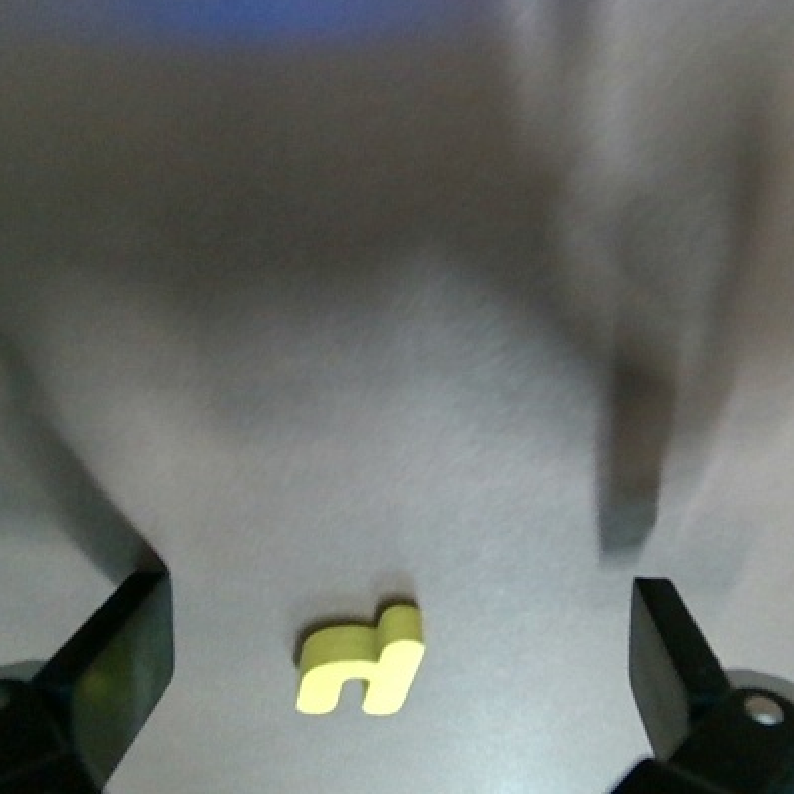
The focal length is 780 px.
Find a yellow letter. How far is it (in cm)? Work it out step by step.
Location: (380, 654)
Opposite edges: (300, 660), (421, 660)
Apparent size = 421 - 300 = 121 px
Actual size ≈ 2.5 cm
Distance from the camera = focal length × actual size / apparent size = 780 × 2.5 / 121 = 16.1 cm
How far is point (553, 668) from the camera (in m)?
0.183
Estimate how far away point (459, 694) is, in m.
0.188
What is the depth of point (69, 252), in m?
0.098
